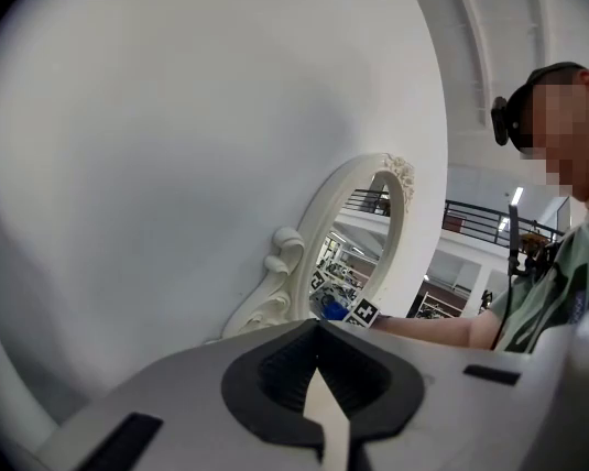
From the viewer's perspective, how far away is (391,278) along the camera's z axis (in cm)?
68.5

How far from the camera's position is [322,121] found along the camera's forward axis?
32.8cm

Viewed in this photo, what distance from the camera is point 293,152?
1.038 feet

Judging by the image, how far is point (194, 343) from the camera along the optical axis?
0.965ft

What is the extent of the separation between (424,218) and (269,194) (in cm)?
112.0

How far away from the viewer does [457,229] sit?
2.733 m

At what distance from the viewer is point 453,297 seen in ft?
14.023

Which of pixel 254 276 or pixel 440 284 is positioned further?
pixel 440 284

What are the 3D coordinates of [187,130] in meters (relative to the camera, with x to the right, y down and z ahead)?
(-0.165, -0.157, 0.210)

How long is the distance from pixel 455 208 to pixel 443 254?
119.7 centimetres

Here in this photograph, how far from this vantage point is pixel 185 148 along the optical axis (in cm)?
21.7

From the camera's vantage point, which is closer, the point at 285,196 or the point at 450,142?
the point at 285,196

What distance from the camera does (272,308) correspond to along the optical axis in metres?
0.344

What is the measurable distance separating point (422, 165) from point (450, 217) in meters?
3.558

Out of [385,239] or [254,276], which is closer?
[254,276]

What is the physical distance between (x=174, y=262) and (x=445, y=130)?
1846 mm

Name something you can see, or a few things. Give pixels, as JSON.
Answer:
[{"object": "mirror", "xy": [352, 249]}]

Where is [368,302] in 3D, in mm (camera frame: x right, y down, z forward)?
(196, 182, 403)
